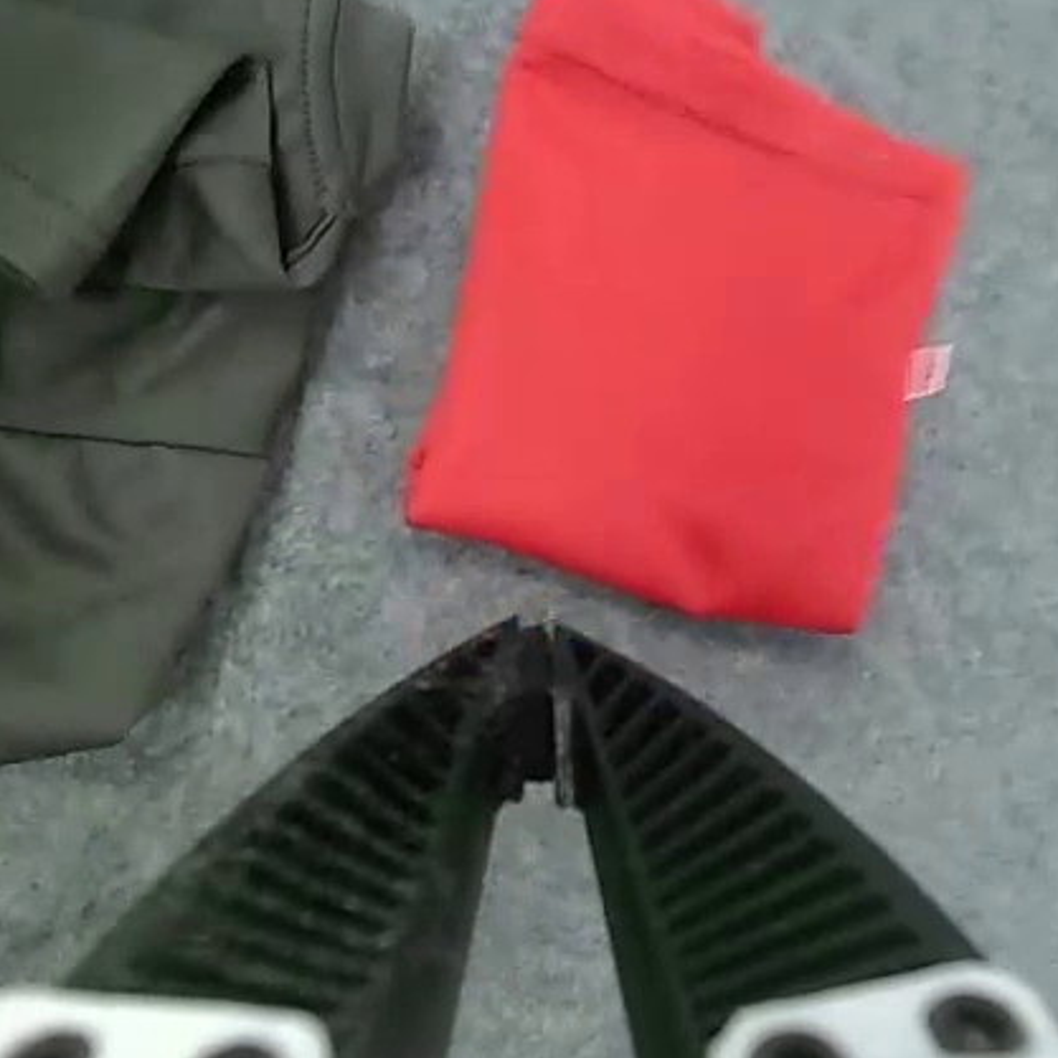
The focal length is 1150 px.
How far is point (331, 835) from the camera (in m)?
0.097
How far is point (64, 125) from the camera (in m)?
0.275
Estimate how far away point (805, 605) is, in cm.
34.1
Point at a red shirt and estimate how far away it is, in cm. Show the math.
Pixel: (696, 397)
Endpoints: (625, 589), (760, 37)
Size in pixels = √((760 - 625)² + (589 - 37)²) = 568 px
True size ≈ 17.6 cm
Distance = focal length × true size / size in pixels = 1150 × 17.6 / 568 = 35.6 cm
